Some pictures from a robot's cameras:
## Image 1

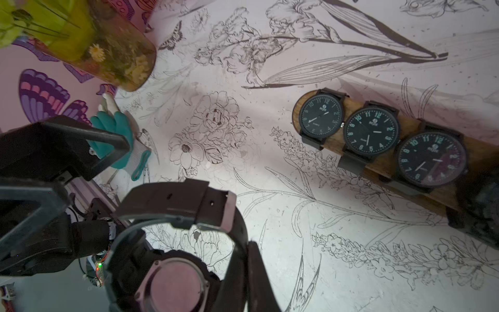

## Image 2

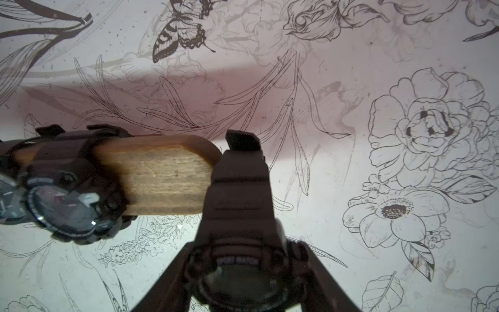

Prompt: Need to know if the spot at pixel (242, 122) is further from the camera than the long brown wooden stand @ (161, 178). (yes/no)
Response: yes

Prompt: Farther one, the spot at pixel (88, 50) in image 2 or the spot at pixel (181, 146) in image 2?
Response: spot at pixel (88, 50) in image 2

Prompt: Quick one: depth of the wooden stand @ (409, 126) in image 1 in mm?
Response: 142

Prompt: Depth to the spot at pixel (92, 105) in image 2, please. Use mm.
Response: 198

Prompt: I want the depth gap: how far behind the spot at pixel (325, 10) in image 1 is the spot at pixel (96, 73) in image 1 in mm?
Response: 112

